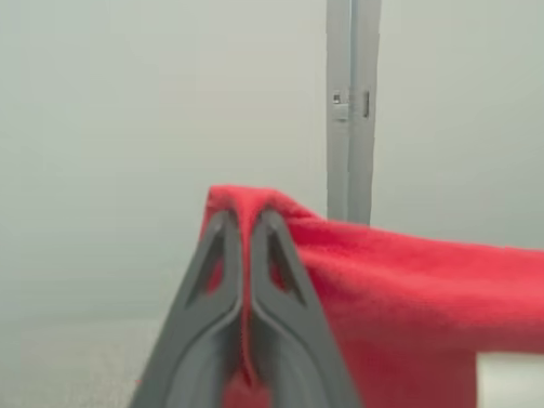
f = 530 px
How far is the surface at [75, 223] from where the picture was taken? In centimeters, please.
71.3 centimeters
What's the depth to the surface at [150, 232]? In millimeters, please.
737 millimeters
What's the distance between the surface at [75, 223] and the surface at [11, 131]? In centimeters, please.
14.9 centimeters
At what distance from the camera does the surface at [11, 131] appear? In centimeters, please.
65.6 centimeters
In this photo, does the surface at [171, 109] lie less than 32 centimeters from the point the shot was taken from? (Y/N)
N
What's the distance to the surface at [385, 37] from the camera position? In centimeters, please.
71.4 centimeters
